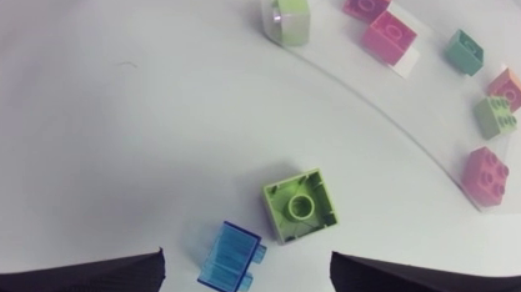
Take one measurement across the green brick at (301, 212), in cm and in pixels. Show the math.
Real size: about 3.1 cm
Endpoints: (289, 179), (309, 234)
Size in pixels = sqrt((309 - 289)^2 + (234 - 179)^2) = 59 px
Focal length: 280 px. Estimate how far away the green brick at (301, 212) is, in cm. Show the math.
Distance = focal length * real size / size in pixels = 280 * 3.1 / 59 = 14.7 cm
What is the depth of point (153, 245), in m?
0.157
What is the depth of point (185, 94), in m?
0.177
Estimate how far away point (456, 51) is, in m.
0.174
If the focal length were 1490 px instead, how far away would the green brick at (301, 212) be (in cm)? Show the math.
Distance = focal length * real size / size in pixels = 1490 * 3.1 / 59 = 78.3 cm
